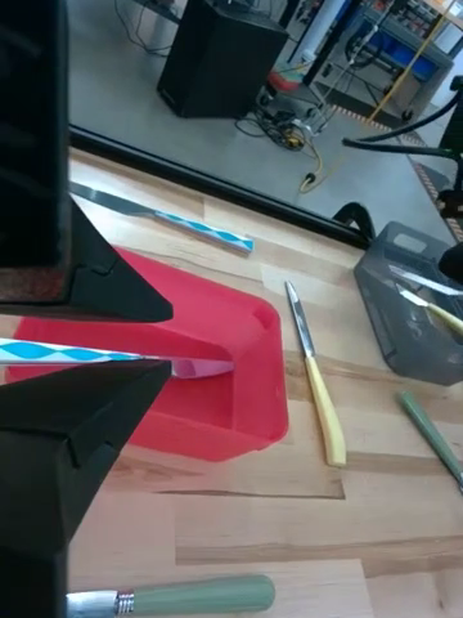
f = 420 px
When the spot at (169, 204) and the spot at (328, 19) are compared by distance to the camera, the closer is the spot at (169, 204).
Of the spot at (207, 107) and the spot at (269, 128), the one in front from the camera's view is the spot at (207, 107).
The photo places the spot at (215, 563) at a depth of 0.9 feet.
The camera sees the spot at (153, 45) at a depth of 9.4 feet.
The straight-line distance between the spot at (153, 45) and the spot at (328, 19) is 4.6 feet.
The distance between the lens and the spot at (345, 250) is 2.0 feet.
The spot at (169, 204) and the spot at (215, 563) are 1.2 feet apart.
